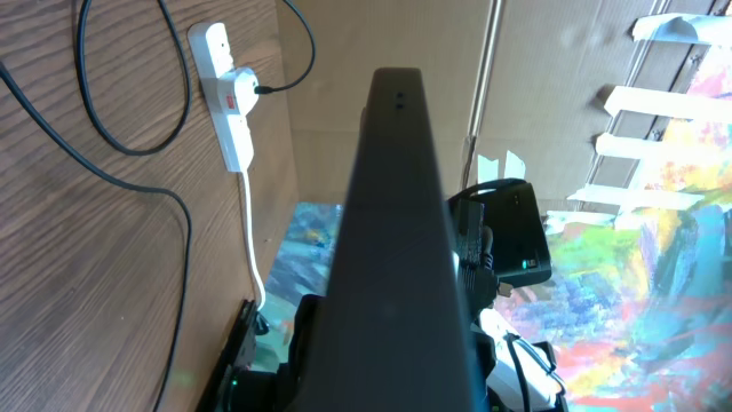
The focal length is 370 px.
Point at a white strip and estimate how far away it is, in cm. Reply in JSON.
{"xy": [657, 199], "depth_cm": 95.6}
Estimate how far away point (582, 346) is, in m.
1.323
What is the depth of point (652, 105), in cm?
81.6
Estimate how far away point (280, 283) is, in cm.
120.4
